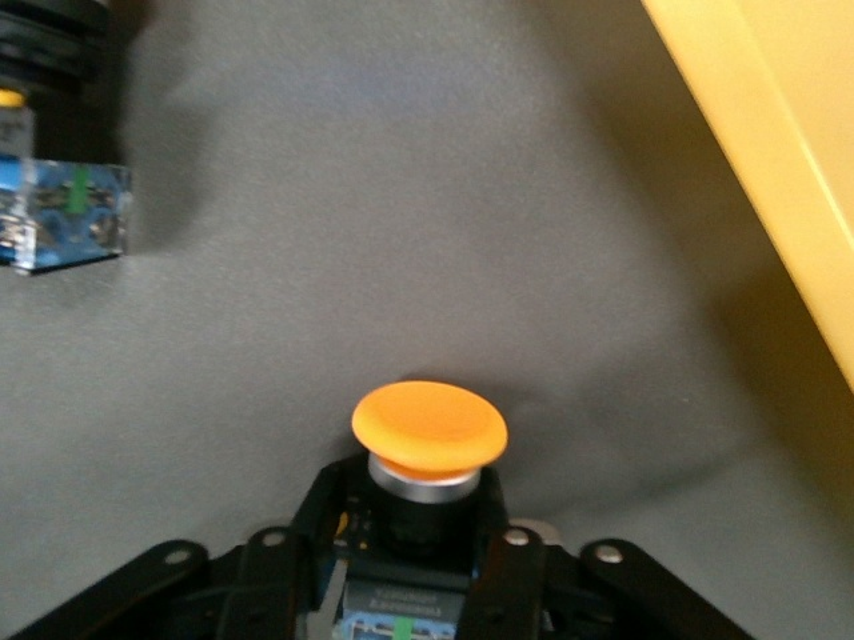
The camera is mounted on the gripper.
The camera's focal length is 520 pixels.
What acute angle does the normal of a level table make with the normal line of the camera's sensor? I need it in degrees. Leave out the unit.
13
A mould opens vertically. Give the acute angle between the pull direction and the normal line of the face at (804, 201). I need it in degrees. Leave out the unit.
3
